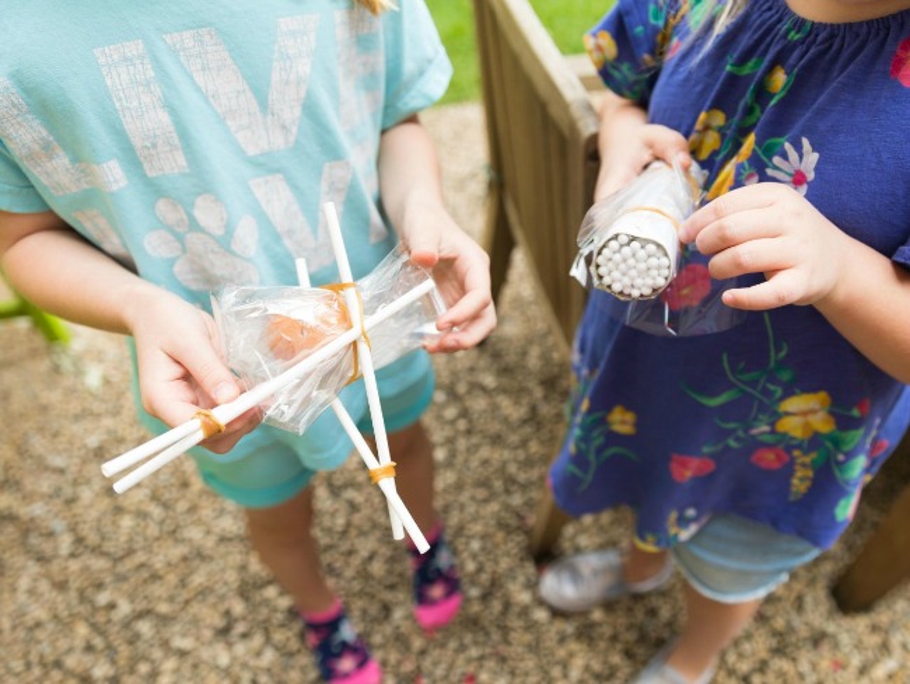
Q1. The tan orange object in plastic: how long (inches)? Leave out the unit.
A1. 1.7

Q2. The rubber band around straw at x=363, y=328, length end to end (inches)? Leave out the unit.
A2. 2.0

